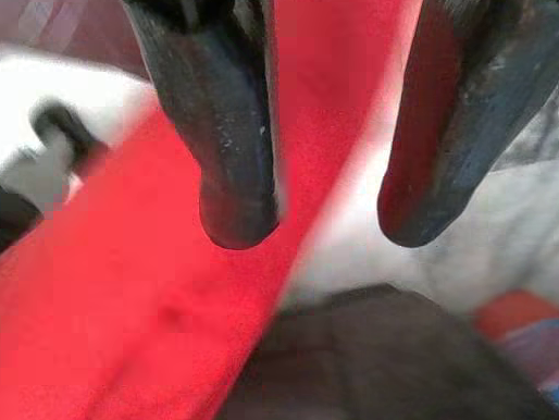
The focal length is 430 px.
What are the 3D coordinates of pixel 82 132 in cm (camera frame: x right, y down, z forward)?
(-28.8, -11.3, 64.5)

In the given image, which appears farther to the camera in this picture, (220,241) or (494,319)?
(494,319)

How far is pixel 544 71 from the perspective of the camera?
54mm

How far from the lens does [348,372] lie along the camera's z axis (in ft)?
1.72

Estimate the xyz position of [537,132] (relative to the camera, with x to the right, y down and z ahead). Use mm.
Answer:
(450, -136, 732)

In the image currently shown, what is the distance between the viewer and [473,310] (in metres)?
0.85

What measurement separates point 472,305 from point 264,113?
0.90 m

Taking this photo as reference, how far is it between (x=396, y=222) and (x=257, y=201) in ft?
0.11

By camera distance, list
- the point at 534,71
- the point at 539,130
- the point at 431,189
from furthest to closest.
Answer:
the point at 539,130 → the point at 431,189 → the point at 534,71

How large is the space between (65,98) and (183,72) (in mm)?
683

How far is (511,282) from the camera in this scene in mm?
834

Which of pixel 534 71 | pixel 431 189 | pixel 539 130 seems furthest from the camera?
pixel 539 130

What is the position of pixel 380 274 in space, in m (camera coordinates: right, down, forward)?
(0.193, 0.125, 0.814)

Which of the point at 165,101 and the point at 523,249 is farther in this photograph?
the point at 523,249

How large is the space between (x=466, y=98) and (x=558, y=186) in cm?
86.2

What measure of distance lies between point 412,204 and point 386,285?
729mm

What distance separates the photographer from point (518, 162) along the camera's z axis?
748 mm

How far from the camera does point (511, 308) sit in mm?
768

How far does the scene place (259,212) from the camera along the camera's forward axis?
82 millimetres

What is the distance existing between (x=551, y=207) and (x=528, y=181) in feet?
0.26

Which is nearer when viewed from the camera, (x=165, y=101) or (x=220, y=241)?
(x=165, y=101)

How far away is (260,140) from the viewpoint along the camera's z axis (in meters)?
0.06

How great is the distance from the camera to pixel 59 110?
632 mm
